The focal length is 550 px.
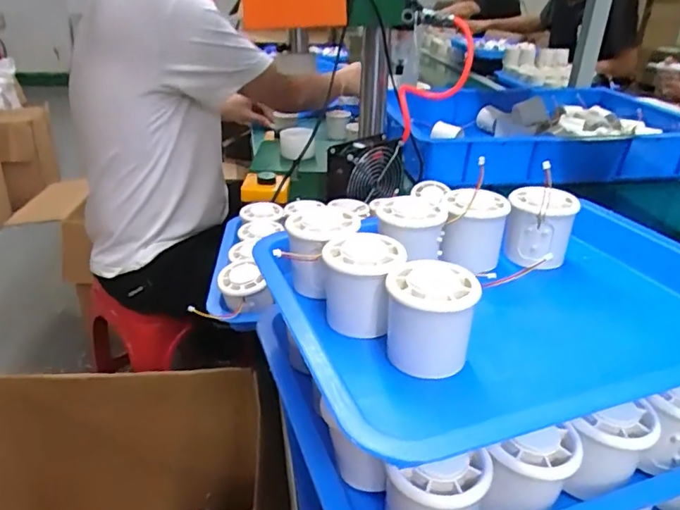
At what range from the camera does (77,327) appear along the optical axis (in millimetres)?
1703

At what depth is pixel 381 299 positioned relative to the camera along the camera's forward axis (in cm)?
36.7

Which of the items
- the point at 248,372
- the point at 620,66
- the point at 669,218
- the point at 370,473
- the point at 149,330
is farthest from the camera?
the point at 620,66

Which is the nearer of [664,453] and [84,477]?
[664,453]

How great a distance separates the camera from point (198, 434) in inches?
42.07

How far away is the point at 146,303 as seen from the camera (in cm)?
108.3

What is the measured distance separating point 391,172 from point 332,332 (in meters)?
0.514

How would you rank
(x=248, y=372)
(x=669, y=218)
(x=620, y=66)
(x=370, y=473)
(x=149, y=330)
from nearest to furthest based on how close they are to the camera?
(x=370, y=473)
(x=248, y=372)
(x=669, y=218)
(x=149, y=330)
(x=620, y=66)

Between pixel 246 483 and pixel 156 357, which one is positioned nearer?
pixel 246 483

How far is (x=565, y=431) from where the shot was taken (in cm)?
32.0

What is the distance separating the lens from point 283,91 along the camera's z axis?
43.48 inches

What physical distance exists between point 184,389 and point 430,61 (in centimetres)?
221.7

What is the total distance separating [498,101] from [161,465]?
113.3 cm

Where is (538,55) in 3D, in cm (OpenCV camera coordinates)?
(73.4, -74.1, 204.4)

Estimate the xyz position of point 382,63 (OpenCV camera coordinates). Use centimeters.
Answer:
(7.2, -31.9, 91.9)

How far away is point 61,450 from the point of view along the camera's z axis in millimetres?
1065

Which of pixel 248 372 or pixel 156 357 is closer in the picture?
pixel 248 372

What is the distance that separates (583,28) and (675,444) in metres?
1.347

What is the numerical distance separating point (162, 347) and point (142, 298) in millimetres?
207

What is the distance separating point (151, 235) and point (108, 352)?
49.4cm

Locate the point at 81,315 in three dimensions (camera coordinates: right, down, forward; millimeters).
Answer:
(-787, 185, 1678)

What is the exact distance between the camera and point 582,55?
1405mm

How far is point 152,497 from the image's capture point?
3.763ft
